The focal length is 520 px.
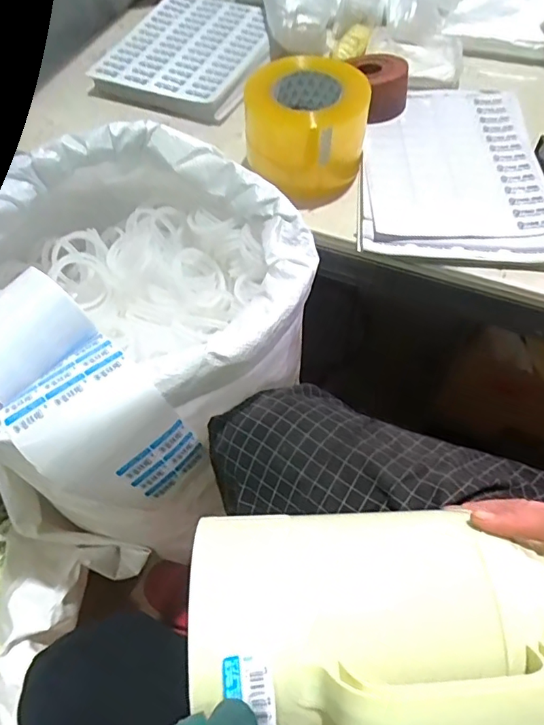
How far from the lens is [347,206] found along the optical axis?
604 millimetres

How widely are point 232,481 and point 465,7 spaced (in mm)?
799

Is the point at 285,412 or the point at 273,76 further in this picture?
the point at 273,76

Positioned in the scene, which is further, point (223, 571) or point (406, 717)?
point (223, 571)

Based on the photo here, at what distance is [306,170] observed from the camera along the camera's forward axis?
23.51 inches

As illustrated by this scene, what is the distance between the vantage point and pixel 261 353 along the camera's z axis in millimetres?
453

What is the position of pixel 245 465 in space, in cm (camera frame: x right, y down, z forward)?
(-2.4, 9.2, 46.1)

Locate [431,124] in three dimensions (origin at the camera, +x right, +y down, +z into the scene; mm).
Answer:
(207, -311, 682)

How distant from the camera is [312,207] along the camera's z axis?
2.016 ft

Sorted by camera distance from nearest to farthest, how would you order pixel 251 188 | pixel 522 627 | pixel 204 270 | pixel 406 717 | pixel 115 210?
pixel 406 717 < pixel 522 627 < pixel 251 188 < pixel 204 270 < pixel 115 210

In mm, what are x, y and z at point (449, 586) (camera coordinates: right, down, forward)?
(101, 128, 293)

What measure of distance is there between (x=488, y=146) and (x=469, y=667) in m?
0.593

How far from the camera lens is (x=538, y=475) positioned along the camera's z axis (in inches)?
18.89

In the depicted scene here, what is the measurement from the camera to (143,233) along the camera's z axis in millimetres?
570

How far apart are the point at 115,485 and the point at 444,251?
404 millimetres

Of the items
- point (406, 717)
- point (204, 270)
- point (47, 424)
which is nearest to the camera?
point (406, 717)

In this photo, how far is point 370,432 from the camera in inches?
18.25

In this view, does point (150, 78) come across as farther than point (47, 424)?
Yes

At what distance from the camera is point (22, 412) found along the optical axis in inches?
16.10

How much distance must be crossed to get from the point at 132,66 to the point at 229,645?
768 mm

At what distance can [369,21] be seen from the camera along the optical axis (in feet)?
2.629

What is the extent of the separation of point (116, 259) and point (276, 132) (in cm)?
22.4

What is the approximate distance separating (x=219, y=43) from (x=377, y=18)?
0.241 m
